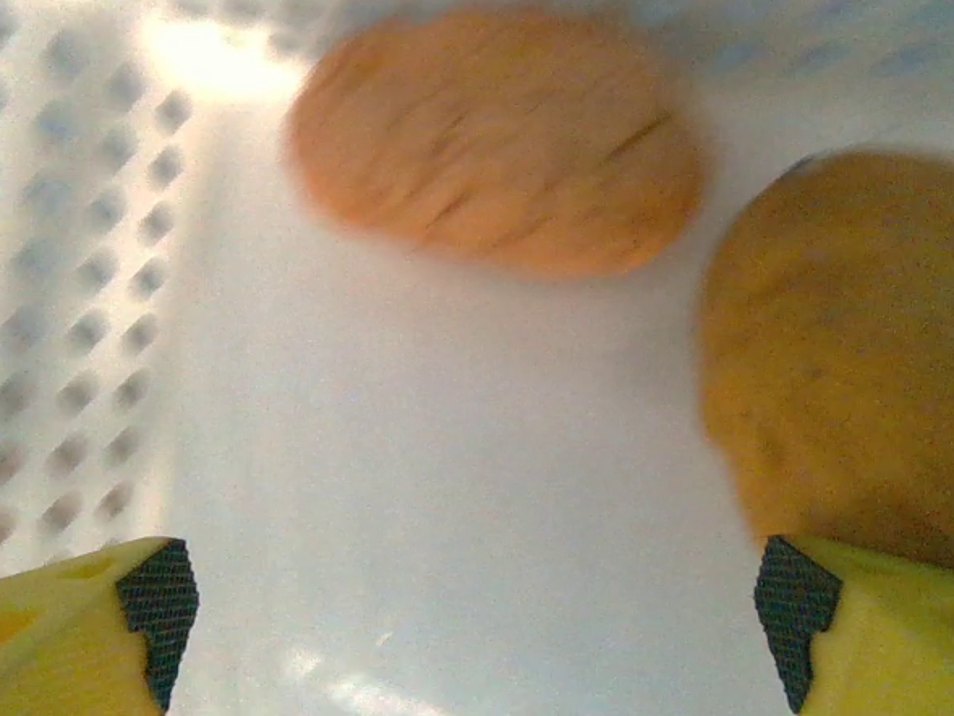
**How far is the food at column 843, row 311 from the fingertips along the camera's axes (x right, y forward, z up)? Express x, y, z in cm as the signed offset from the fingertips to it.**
[5.2, -0.3, 3.8]

